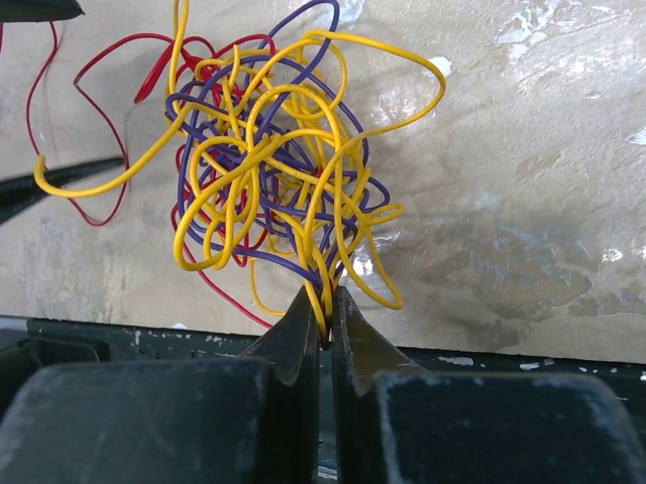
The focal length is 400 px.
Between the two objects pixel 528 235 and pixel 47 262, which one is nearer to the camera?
pixel 528 235

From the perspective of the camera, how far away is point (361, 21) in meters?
0.154

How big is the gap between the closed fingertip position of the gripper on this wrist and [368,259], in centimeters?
3.0

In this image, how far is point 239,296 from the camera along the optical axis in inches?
8.43

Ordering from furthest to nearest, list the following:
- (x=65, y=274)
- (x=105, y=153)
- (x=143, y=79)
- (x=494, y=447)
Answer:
(x=65, y=274), (x=105, y=153), (x=143, y=79), (x=494, y=447)

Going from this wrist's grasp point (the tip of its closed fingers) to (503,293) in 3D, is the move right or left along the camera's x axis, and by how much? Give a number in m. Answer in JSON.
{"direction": "right", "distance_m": 0.064}

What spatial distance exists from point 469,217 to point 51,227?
31.5 cm

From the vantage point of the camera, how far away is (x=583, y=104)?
12.3 centimetres

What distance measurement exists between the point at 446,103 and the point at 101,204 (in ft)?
0.768

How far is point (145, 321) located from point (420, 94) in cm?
22.1

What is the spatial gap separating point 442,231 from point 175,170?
154 millimetres

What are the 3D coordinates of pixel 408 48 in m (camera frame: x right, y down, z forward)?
(0.029, -0.074, 0.147)

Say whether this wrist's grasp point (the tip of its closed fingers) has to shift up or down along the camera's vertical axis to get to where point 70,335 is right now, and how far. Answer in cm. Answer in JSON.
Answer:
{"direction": "down", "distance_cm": 5.2}

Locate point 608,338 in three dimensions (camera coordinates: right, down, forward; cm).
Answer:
(9.1, 3.0, 13.0)

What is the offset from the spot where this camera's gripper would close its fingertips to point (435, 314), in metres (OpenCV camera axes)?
(0.043, 0.008, 0.010)

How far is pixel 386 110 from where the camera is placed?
155 millimetres

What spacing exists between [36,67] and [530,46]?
1.053 ft

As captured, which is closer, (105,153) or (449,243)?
(449,243)

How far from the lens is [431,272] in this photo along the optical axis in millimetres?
157

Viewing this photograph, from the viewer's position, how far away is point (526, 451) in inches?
1.15

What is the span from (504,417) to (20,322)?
452mm

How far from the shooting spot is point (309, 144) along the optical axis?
156 mm

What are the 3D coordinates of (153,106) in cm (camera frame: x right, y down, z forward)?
(-10.1, -8.1, 22.4)

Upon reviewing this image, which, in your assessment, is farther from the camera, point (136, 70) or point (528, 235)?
point (136, 70)

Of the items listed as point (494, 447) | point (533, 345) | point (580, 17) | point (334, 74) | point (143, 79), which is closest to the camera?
point (494, 447)

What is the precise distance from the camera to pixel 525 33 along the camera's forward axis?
0.417 ft

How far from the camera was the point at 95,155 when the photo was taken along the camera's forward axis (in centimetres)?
26.2
